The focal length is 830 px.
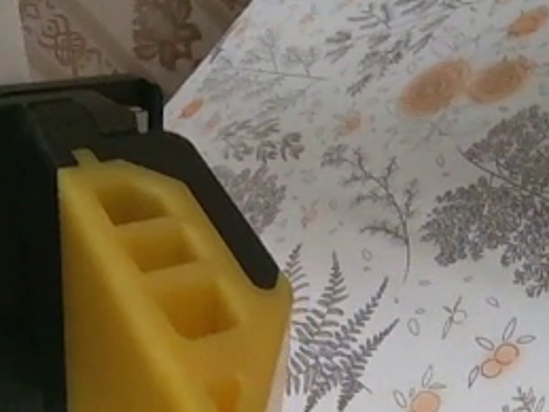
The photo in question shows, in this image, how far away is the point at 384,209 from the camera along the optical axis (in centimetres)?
43.8

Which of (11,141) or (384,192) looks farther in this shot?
(384,192)

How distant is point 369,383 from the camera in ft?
1.205

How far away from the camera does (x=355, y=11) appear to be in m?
0.593

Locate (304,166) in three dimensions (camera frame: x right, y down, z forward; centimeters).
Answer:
(1.6, -2.2, 51.1)

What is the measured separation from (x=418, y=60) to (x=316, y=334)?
0.606 ft

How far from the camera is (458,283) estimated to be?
14.75 inches

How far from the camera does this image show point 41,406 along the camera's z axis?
16.3cm

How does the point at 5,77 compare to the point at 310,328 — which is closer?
the point at 5,77

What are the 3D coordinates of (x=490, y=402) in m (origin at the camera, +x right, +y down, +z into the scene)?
(0.082, 0.076, 0.325)

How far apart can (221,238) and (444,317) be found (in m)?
0.257

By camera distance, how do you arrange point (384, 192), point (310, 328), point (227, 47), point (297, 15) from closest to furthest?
point (310, 328), point (384, 192), point (297, 15), point (227, 47)

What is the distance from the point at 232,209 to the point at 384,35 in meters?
0.435

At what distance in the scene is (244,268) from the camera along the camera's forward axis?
0.123 m

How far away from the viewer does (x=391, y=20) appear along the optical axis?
555 mm

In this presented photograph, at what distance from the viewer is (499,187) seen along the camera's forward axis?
1.310 ft

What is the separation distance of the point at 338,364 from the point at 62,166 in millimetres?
277

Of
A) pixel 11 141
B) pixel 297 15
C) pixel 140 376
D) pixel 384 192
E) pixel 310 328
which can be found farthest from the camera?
pixel 297 15

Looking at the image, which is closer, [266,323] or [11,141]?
[266,323]

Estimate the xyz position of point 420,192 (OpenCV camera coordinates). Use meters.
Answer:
(0.071, -0.006, 0.431)

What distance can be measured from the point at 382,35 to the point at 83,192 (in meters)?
0.448

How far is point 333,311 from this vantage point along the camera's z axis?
1.352ft

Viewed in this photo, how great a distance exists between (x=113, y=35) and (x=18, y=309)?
61.8cm
